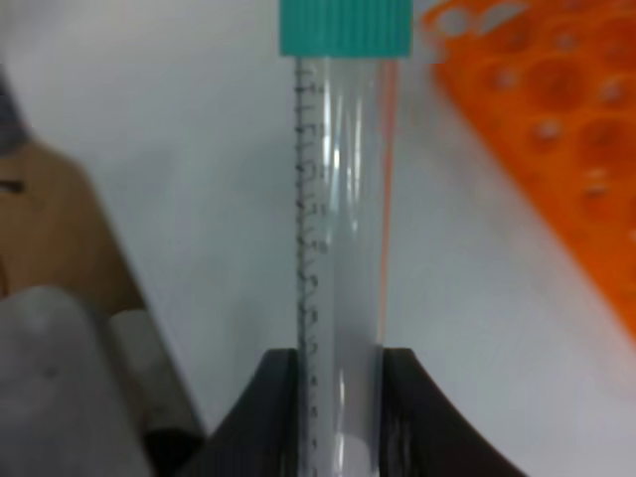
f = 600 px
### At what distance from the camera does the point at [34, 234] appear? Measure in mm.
1379

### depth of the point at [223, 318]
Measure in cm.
34.6

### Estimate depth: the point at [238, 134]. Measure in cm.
37.3

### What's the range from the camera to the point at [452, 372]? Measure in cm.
30.8

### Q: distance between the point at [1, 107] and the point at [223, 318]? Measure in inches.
54.3

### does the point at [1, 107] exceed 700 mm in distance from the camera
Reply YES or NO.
YES

